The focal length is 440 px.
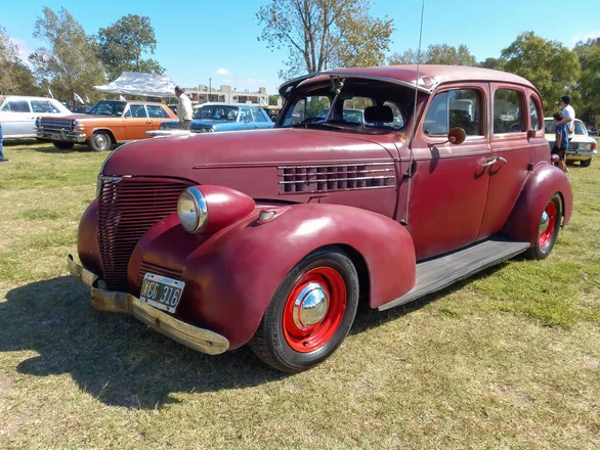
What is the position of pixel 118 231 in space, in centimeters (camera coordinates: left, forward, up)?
(113, 272, -4)

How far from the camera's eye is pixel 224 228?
2.46 m

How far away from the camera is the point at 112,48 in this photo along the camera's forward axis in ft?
212

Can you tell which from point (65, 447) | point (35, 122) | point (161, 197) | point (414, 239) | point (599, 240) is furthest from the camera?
point (35, 122)

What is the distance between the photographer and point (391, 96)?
3.51 m

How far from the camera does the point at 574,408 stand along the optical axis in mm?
2362

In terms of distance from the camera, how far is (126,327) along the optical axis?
10.1ft

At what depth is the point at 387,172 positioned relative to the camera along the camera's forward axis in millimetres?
3204

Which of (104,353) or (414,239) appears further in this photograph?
(414,239)

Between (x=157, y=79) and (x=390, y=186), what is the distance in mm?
26436

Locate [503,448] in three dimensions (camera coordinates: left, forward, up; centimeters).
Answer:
(-96, 207, -105)

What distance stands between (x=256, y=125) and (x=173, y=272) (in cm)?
1064

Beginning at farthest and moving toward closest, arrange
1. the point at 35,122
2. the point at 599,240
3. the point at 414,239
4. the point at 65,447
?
the point at 35,122 → the point at 599,240 → the point at 414,239 → the point at 65,447

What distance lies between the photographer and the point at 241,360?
2.74 meters

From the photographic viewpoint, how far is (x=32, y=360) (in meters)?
2.67

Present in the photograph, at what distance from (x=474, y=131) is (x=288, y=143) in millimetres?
1903

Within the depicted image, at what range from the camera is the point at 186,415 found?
2.23m

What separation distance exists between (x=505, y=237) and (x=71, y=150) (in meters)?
13.3

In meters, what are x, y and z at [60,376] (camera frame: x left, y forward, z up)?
(1.36, 2.50, -0.86)

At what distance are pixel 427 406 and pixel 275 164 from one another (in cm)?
165

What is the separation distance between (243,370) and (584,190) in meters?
9.06

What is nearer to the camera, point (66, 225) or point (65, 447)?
point (65, 447)

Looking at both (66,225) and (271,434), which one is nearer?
(271,434)
